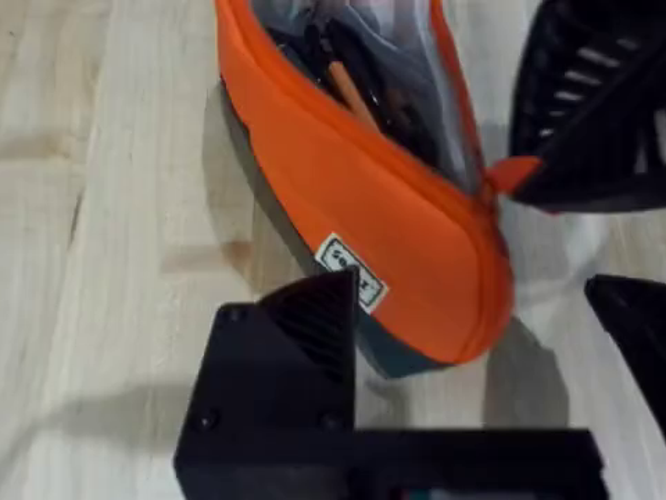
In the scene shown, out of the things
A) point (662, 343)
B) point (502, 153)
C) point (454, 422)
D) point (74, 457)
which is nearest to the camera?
point (662, 343)

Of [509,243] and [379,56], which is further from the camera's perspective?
[509,243]

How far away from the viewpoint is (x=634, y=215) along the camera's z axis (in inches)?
12.74

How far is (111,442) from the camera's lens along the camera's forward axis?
0.770 feet

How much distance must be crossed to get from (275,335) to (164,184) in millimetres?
178

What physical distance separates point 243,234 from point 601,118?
0.19m

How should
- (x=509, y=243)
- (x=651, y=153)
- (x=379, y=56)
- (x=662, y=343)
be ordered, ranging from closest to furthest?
(x=651, y=153)
(x=662, y=343)
(x=379, y=56)
(x=509, y=243)

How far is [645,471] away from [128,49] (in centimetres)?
38.5

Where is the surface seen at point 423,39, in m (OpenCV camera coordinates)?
(0.044, -0.100, 0.240)

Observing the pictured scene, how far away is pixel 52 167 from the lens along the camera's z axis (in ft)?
0.93

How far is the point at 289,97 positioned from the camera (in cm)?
21.9

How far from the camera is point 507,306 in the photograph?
0.21 meters

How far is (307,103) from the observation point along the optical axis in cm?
21.6

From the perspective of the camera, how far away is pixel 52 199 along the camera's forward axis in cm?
27.7

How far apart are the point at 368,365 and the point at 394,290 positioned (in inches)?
2.43

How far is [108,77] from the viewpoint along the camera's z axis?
311 millimetres

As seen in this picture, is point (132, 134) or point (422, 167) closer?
point (422, 167)

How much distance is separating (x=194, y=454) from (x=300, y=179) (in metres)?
0.15

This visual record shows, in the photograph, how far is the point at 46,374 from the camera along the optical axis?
0.24 meters

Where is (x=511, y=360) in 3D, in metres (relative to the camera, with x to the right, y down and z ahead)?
(0.099, 0.061, 0.275)

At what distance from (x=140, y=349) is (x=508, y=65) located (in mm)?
303

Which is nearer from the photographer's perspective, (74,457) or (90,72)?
(74,457)

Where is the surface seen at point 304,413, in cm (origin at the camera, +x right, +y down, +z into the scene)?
(-0.6, 3.7, 11.6)
